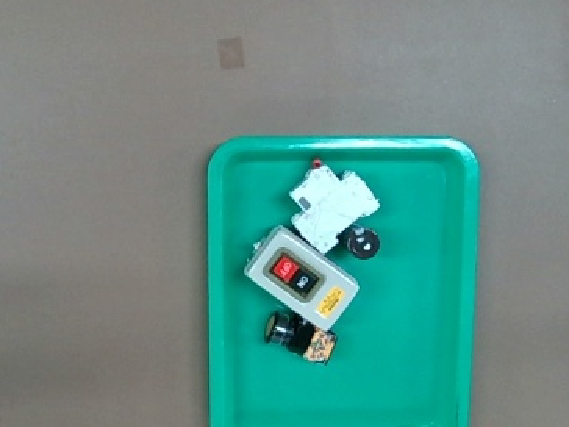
- the spot at pixel (x=282, y=196) depth (from camera) (millimetres): 611
- the spot at pixel (x=358, y=199) distance to camera (millimetres): 590
- the spot at pixel (x=257, y=108) depth from viewpoint (millimetres): 605
